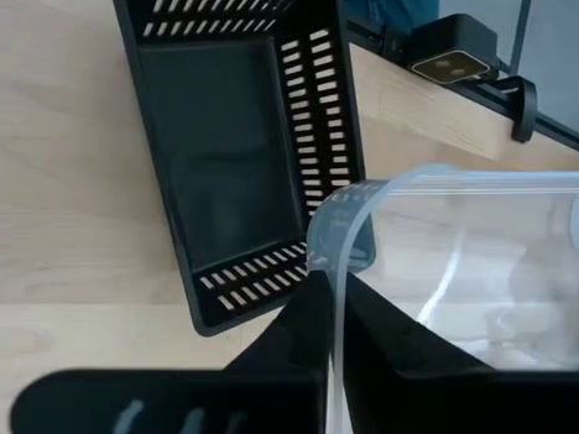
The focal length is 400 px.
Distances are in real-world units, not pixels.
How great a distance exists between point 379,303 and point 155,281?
168 millimetres

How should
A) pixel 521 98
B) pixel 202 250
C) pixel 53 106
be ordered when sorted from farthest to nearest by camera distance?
1. pixel 521 98
2. pixel 202 250
3. pixel 53 106

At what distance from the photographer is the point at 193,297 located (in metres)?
0.179

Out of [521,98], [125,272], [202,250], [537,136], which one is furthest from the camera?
[537,136]

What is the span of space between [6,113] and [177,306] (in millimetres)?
127

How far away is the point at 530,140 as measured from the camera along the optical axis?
43.8cm

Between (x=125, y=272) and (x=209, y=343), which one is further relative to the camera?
(x=209, y=343)

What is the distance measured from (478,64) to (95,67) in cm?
25.1

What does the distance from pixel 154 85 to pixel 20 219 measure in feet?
0.300

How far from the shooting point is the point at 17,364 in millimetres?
189

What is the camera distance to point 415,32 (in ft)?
0.943

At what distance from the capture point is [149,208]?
8.49 inches

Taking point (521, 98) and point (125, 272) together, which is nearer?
point (125, 272)

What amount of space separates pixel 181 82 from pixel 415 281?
0.158 metres

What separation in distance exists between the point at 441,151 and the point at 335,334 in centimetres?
30.3

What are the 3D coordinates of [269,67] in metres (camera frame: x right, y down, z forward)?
(-0.012, -0.091, 0.245)

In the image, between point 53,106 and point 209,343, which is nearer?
point 53,106

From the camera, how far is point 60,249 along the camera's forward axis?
0.194 m

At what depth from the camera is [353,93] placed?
21.4cm

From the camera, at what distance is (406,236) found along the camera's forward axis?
7.09 inches

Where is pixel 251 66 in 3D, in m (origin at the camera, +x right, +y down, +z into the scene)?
(-0.022, -0.090, 0.238)

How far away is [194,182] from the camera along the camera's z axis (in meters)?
0.227

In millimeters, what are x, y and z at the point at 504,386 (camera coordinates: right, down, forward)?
(18, 15, 34)
